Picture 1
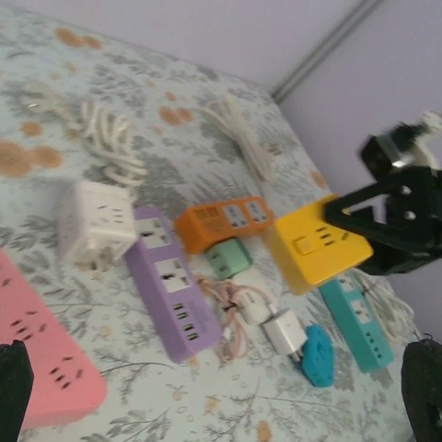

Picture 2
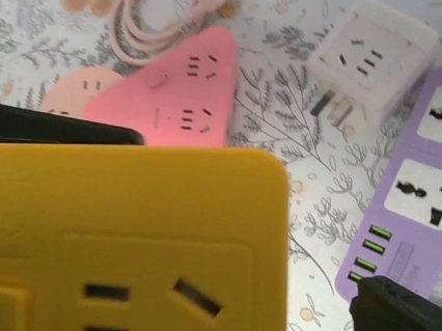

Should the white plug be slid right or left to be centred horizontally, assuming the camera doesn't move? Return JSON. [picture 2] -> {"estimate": "left"}
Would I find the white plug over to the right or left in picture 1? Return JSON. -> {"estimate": "left"}
